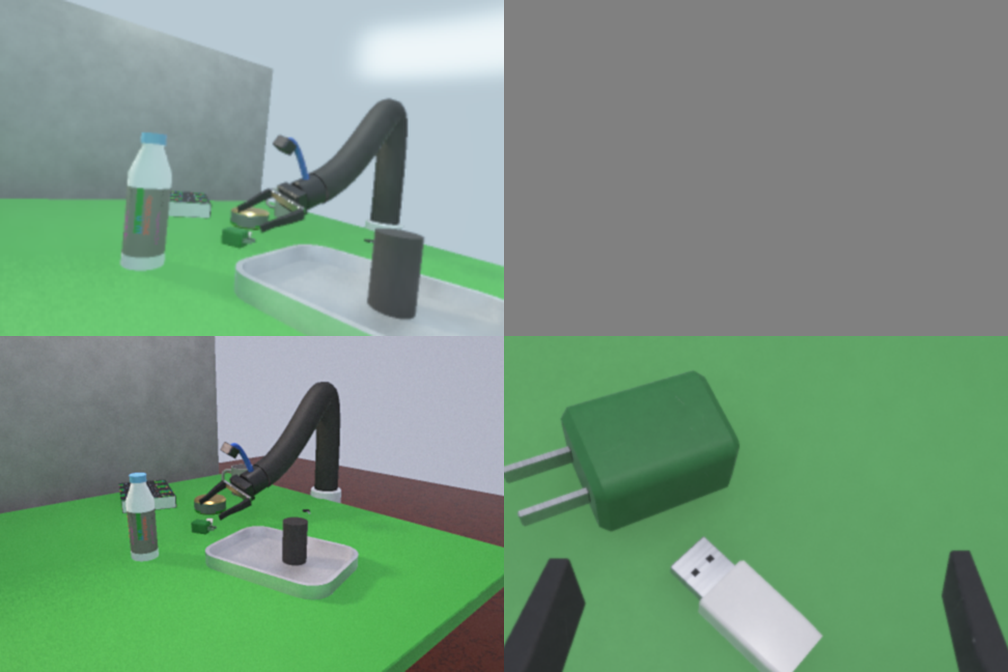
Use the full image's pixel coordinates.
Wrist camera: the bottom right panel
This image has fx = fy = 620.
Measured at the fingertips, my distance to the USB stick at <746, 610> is 0.028 m.
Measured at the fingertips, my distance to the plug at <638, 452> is 0.046 m.
